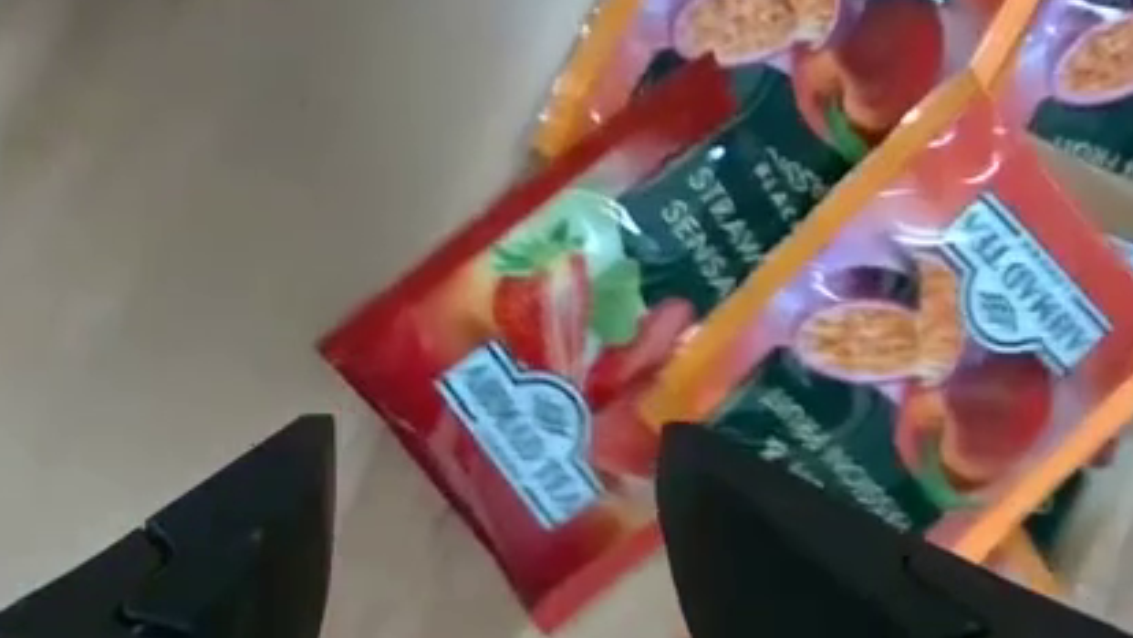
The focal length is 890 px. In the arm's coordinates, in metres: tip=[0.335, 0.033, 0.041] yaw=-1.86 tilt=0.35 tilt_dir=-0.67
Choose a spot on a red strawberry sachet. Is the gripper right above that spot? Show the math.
Red strawberry sachet: at (554, 373)
Going straight down, the gripper lands at: (470, 425)
Gap right in the picture ~ 0.013 m
Gap up in the picture ~ 0.008 m
Picture right, in the arm's axes = (cos(yaw), sin(yaw)) = (cos(-1.86), sin(-1.86)) = (-0.285, -0.958)
Picture up, in the arm's axes = (-sin(yaw), cos(yaw)) = (0.958, -0.285)
Move = gap right * picture right + gap up * picture up = 0.013 * (-0.285, -0.958) + 0.008 * (0.958, -0.285) = (0.004, -0.015) m
Goal = tip + move = (0.335, 0.033) + (0.004, -0.015) = (0.339, 0.018) m
Distance to move = sqrt(0.004**2 + (-0.015)**2) = 0.016 m
Lined up (within 0.02 m)? 0.016 < 0.02, so yes
